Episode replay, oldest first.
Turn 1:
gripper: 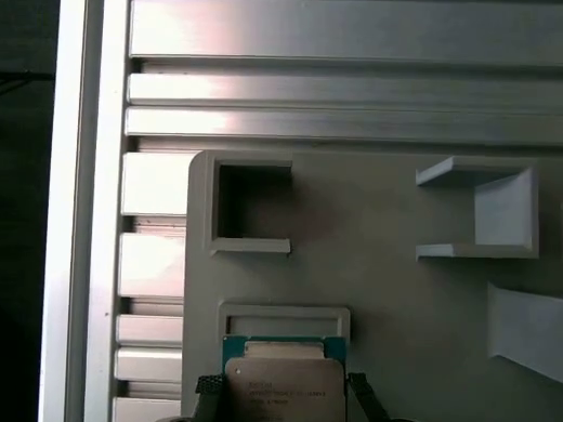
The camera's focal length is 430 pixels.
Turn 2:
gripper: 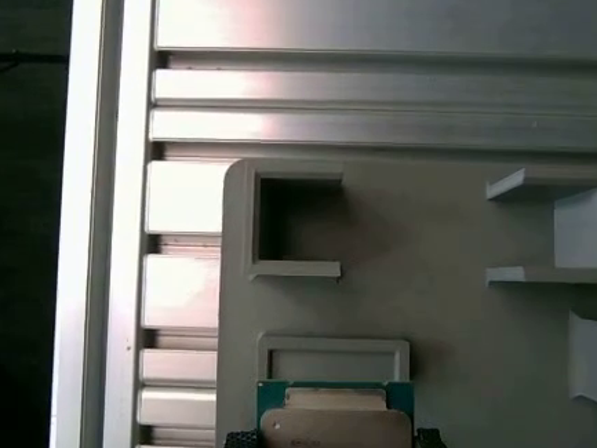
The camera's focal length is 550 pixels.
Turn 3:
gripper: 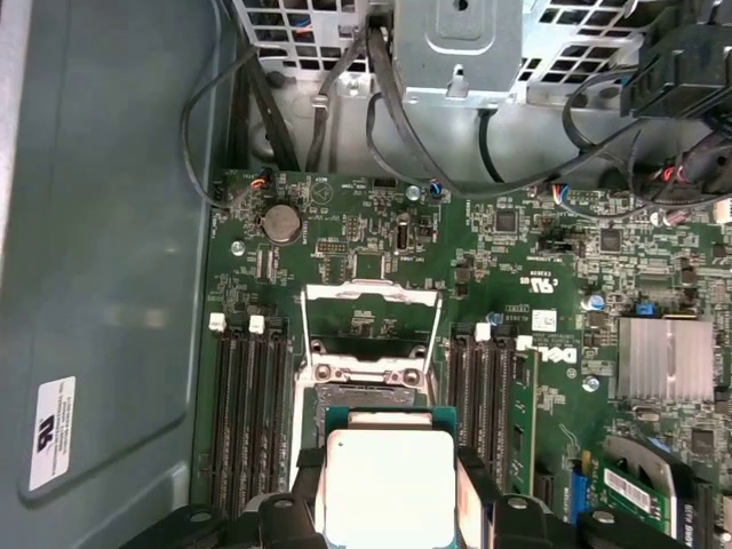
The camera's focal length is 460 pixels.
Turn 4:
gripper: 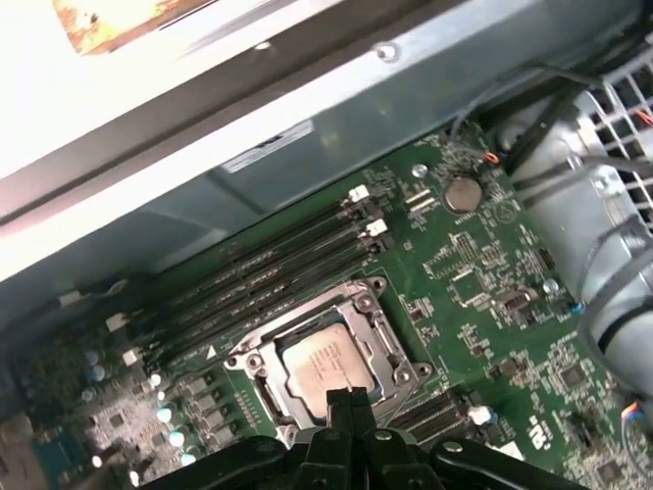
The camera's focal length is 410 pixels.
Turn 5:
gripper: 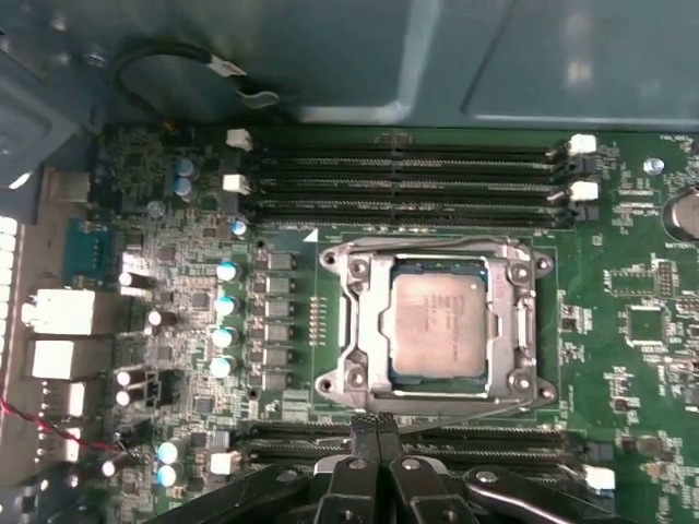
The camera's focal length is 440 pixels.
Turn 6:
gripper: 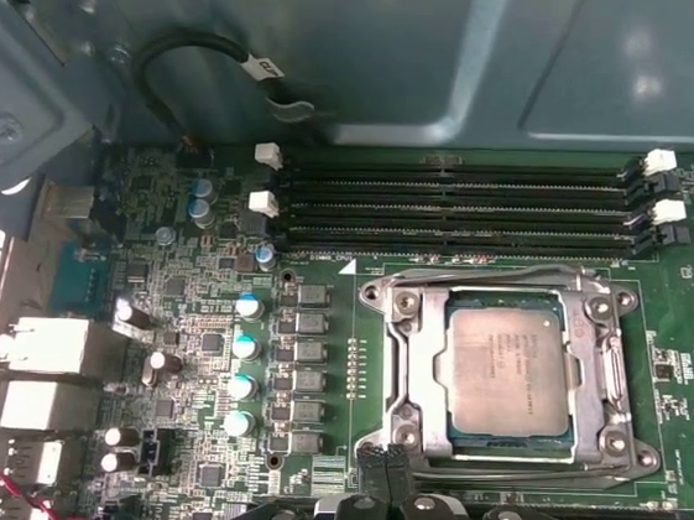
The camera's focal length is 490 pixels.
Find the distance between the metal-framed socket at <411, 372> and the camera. ~16.9 cm
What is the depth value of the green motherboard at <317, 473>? ~16.4 cm
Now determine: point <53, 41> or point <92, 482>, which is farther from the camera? Point <92, 482>
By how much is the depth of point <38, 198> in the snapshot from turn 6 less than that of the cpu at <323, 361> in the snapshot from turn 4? 5.5 cm
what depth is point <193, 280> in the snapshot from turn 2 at ~23.0 cm
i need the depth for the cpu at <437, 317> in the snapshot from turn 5 ~18.3 cm
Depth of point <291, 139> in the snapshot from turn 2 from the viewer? ~23.4 cm
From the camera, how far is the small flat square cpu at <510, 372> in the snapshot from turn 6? ~16.5 cm
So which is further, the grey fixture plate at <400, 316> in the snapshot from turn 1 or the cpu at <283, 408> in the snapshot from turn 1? The grey fixture plate
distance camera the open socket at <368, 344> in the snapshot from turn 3 ~24.4 cm
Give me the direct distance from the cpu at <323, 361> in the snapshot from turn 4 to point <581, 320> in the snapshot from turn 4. ~13.8 cm
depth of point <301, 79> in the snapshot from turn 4 ~8.3 cm
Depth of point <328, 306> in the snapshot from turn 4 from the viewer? ~22.8 cm
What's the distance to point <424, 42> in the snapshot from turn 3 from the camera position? ~17.2 cm
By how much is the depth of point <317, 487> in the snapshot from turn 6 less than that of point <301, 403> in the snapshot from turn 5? 2.6 cm
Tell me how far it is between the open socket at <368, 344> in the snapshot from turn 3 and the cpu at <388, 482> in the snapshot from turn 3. ~10.1 cm
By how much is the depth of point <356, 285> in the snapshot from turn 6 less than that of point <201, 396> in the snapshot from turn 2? 4.1 cm
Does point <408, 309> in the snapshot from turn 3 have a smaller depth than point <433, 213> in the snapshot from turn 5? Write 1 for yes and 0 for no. 0
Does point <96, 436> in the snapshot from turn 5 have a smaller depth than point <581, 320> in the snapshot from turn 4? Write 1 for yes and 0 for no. 1
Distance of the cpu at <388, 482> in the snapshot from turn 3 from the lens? ~14.8 cm
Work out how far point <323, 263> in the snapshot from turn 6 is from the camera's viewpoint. ~18.9 cm
